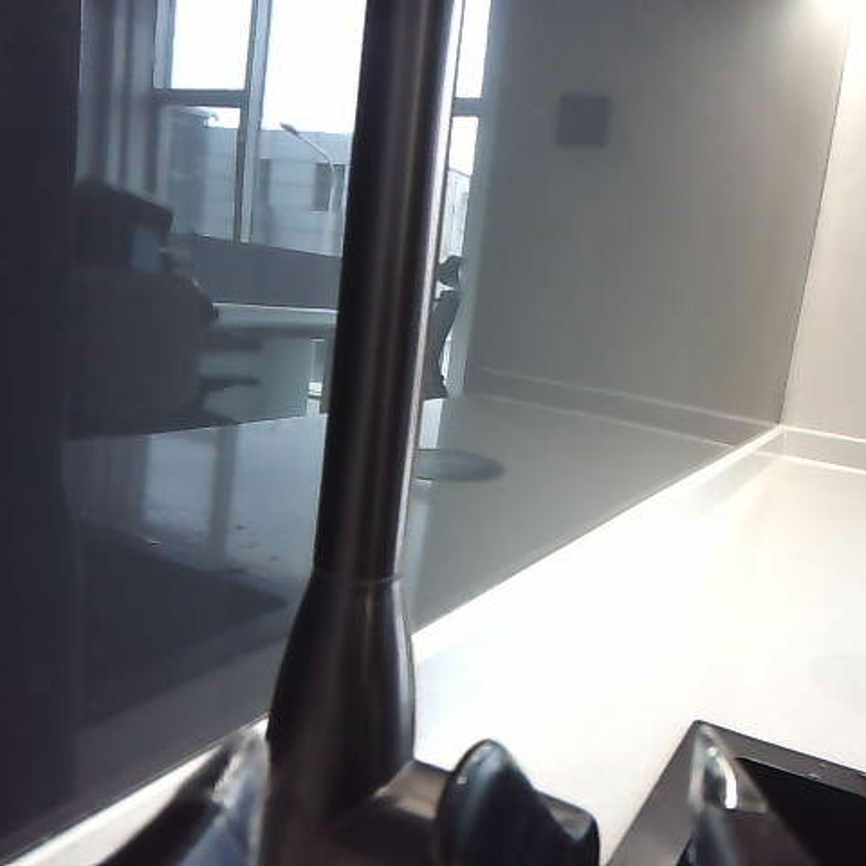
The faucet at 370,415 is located twelve centimetres from the end effector's fingertips.
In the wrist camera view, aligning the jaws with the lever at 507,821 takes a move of zero centimetres right and five centimetres down.
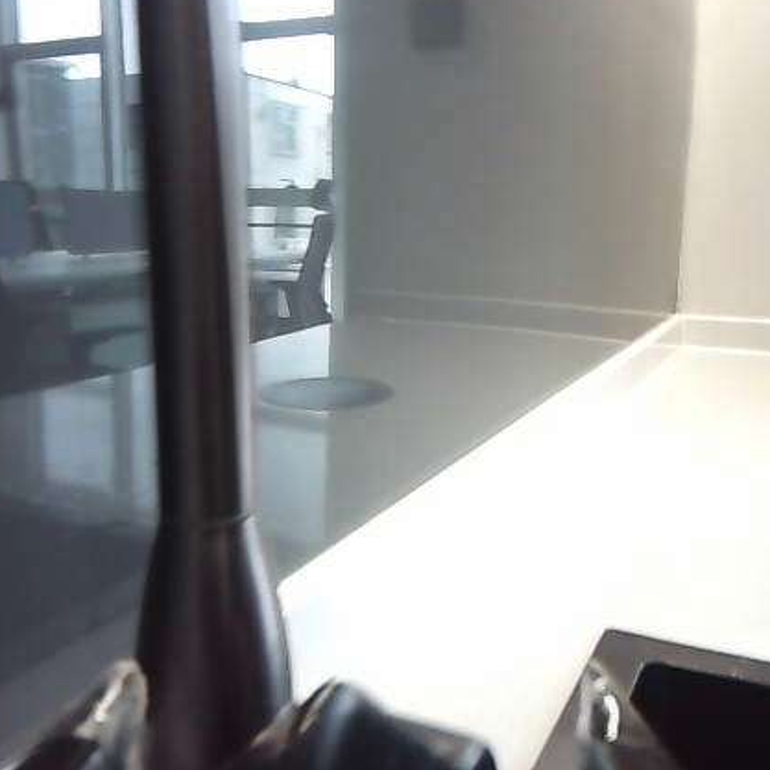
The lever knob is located six centimetres from the end effector's fingertips.
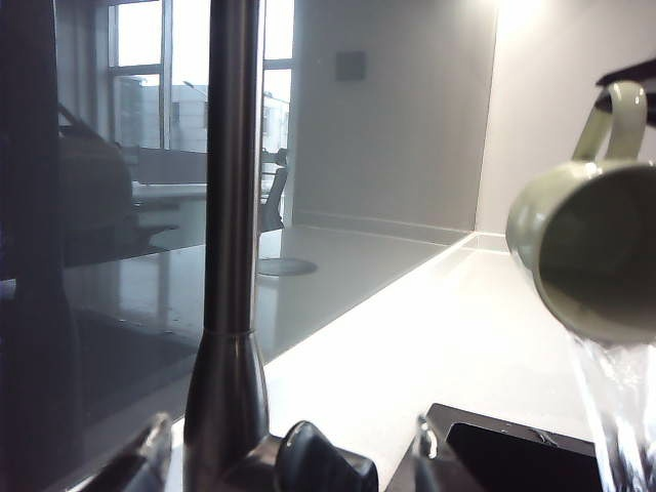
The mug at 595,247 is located twenty-six centimetres from the end effector's fingertips.
